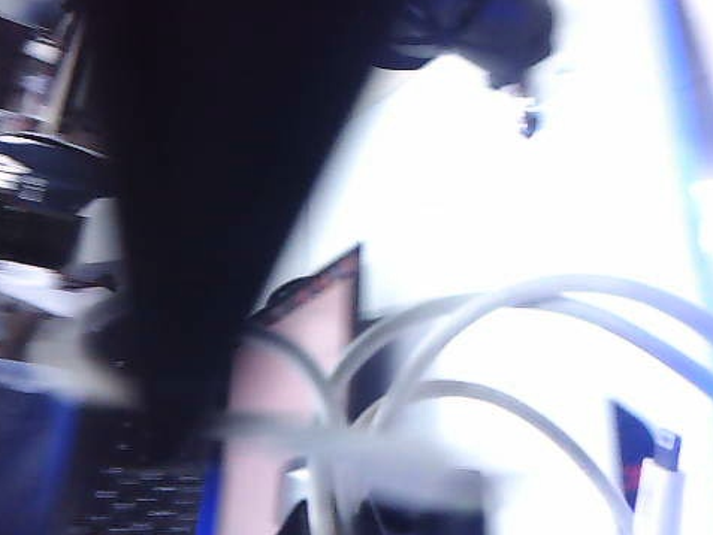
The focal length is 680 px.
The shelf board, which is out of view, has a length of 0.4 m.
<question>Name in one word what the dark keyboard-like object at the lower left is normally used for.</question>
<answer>Typing</answer>
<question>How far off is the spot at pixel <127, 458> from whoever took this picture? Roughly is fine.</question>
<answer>about 62 centimeters</answer>
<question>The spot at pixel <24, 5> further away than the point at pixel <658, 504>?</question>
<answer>yep</answer>
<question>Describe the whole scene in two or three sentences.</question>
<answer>A blurry, tilted view shows a bright white surface with several pale cables looping across it. A large dark shape blocks much of the upper left, and a pinkish panel with a dark edge sits near the lower middle. Cluttered, indistinct items fill the left side, with what looks like a dark keyboard at the lower left.</answer>
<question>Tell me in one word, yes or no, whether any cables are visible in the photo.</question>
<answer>Yes</answer>
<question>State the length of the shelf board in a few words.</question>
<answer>0.4 m</answer>
